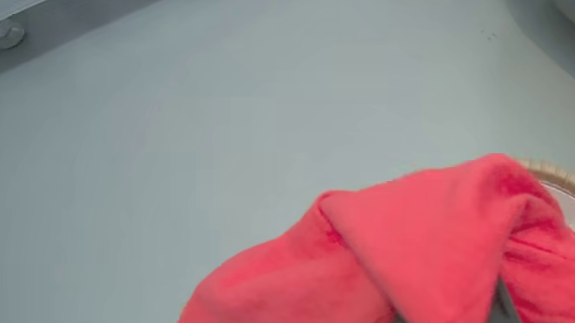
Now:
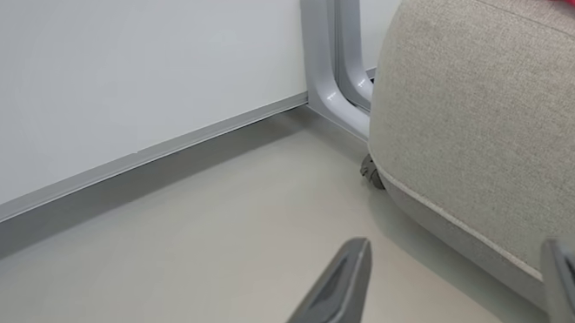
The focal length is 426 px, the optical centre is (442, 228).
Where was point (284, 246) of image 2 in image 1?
[410, 29]
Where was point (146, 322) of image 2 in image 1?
[274, 91]
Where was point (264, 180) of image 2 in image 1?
out of view
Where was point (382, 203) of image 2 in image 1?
out of view
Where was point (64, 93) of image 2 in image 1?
out of view
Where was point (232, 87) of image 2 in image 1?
out of view
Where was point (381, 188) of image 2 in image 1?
out of view
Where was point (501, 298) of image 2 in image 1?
out of view
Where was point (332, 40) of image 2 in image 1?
out of view
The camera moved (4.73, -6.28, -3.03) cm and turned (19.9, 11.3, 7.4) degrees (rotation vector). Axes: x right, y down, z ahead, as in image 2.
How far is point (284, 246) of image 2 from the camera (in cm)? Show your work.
Same point in image 1: (410, 29)
Lens distortion: small
Corrected for the turn = (410, 29) rotated by (-19.9, -11.3, -7.4) degrees = (314, 196)
Parallax in y = 196 − 246 = -50 px
Pixels from centre = 196 − 228 = -32 px
Depth = (focal length × move down − pixels from centre × move ahead) / parallax = (426 × (-6.28) − (-32) × (-3.03)) / (-50) = (-2675.28 − 96.96) / (-50) = -2772.24 / (-50) = 55.4 cm
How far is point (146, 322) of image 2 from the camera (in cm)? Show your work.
Same point in image 1: (274, 91)
Lens distortion: too large to triangulate
Depth by eye ≈ 44.5 cm
